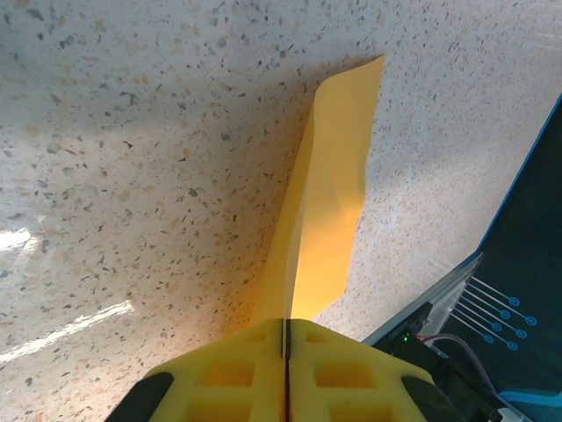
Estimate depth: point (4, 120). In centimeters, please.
About 8.9 centimeters.

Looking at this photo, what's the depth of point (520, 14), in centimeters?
Estimated at 27.0 centimeters.

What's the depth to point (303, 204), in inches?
Its depth is about 7.3 inches.

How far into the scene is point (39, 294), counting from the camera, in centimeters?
I'd estimate 11.8 centimeters.

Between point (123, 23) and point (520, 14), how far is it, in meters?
0.310 meters or so.

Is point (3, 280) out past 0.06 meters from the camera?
Yes.

